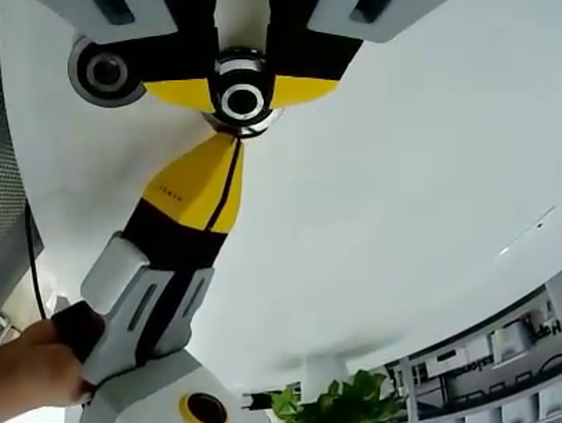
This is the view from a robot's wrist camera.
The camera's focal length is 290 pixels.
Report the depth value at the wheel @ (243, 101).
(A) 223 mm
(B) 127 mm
B
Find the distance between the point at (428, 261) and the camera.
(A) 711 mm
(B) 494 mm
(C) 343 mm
C
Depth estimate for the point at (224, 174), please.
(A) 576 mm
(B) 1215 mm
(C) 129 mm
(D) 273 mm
C
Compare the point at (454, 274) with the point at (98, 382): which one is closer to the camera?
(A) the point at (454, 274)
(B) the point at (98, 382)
B
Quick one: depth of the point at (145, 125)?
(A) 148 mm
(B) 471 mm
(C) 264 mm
A
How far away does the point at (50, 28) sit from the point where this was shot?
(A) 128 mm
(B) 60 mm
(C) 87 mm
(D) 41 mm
C
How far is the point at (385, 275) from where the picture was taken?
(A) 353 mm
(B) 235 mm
A
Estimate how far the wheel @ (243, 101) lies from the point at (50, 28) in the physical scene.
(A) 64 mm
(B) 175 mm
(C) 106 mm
C
